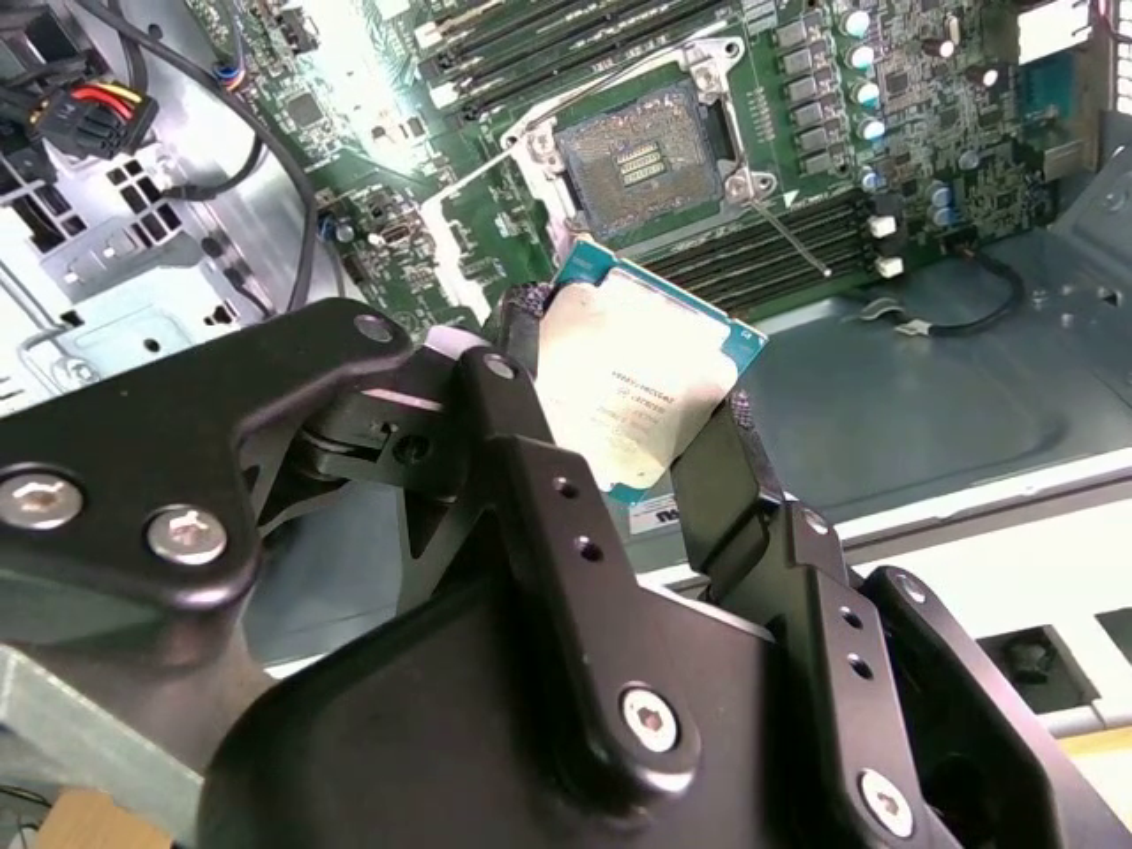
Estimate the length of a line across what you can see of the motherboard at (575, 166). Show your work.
Actual size: about 30.3 cm
Edge pixels: (306, 166), (1044, 166)
Size in the image = 1044 - 306 = 738 px
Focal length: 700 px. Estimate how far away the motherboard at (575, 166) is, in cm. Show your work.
Depth = focal length * actual size / size in the image = 700 * 30.3 / 738 = 28.7 cm
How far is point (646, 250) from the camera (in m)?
0.317
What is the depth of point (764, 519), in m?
0.128
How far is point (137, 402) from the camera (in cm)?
7.2
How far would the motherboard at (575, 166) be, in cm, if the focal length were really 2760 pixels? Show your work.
Depth = focal length * actual size / size in the image = 2760 * 30.3 / 738 = 113.3 cm
